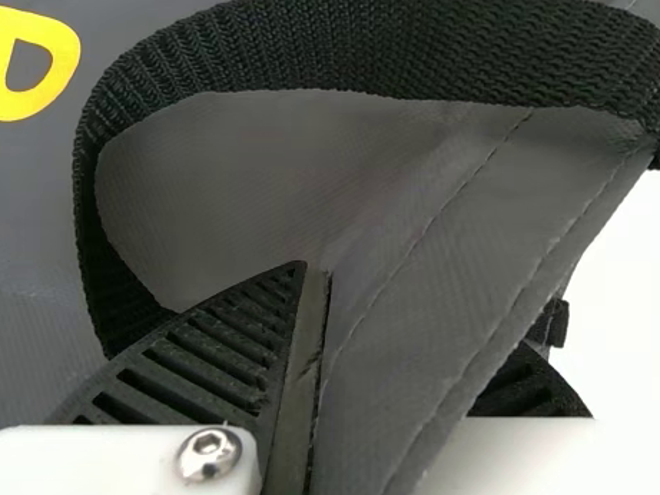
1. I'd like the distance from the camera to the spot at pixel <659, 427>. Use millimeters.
About 382mm
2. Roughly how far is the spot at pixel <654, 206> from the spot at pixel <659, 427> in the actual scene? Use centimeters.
About 16.6cm
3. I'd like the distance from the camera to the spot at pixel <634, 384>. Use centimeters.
About 38.4cm
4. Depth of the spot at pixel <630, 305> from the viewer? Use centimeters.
About 39.5cm
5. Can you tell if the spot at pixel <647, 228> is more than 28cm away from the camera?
Yes
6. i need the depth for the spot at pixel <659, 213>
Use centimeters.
About 41.7cm
